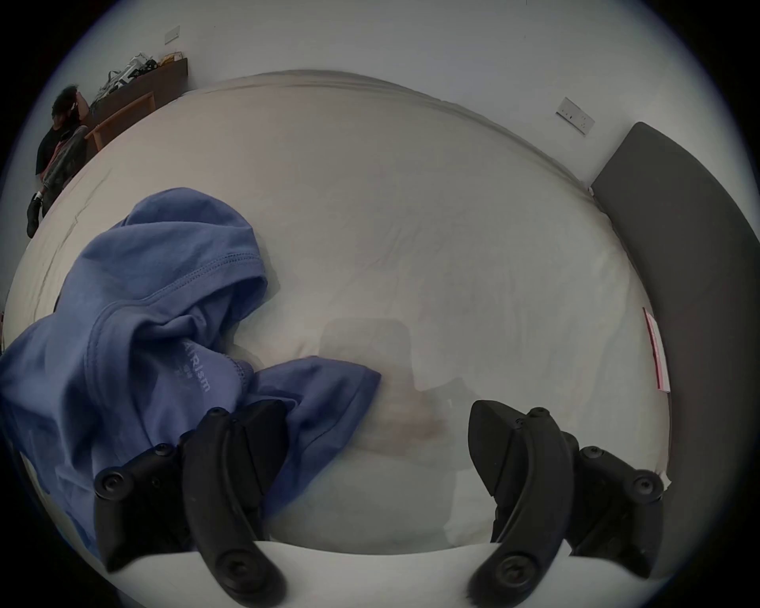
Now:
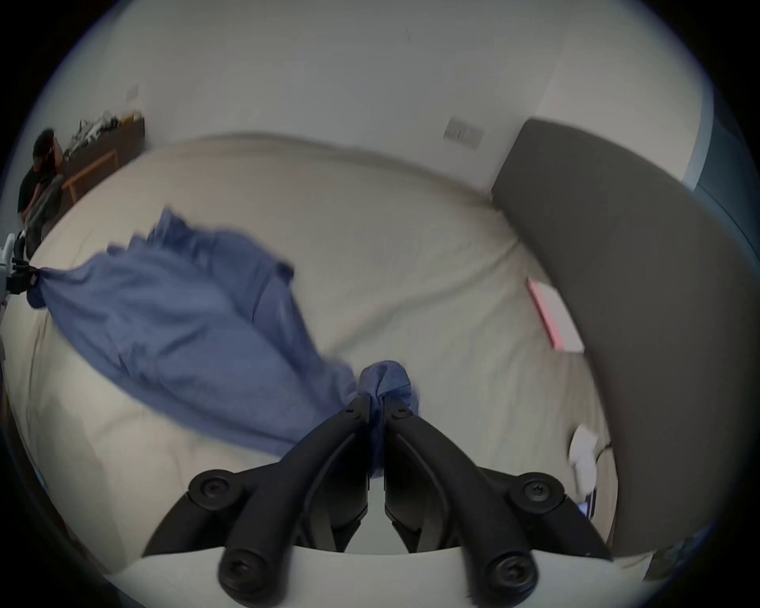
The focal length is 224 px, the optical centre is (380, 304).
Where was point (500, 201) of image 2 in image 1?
[603, 201]
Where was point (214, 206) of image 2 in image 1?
[306, 134]
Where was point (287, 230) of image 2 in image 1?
[452, 194]
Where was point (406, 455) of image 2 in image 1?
on the gripper
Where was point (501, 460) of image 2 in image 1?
out of view
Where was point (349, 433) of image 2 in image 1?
on the gripper
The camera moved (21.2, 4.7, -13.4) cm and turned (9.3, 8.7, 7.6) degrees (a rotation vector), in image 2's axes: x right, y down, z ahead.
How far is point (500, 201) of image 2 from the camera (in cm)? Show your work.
Match in image 1: (603, 201)
Lens distortion: too large to triangulate
Estimated depth: about 88.5 cm
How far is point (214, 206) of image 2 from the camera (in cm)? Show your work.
Match in image 1: (306, 134)
Lens distortion: too large to triangulate
Estimated depth: about 39.7 cm
